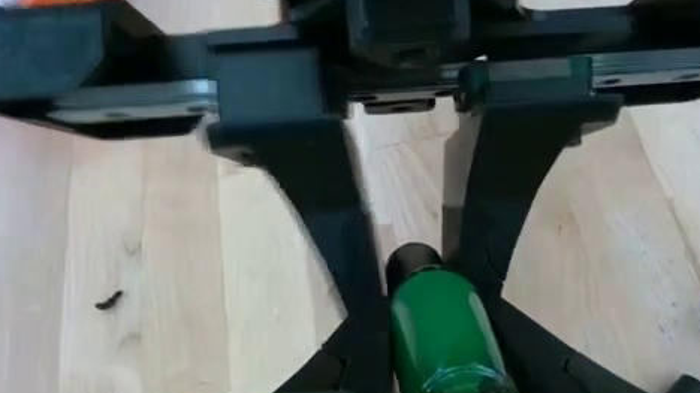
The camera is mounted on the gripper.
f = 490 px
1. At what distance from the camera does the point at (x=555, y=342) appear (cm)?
7.4 cm
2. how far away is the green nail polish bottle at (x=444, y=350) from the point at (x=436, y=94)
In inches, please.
2.6 in
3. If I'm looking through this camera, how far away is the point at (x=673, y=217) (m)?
0.226 m
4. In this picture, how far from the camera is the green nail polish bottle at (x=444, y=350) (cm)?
7.2 cm
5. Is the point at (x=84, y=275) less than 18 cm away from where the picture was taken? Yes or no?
no
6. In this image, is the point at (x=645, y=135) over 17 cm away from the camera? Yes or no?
yes
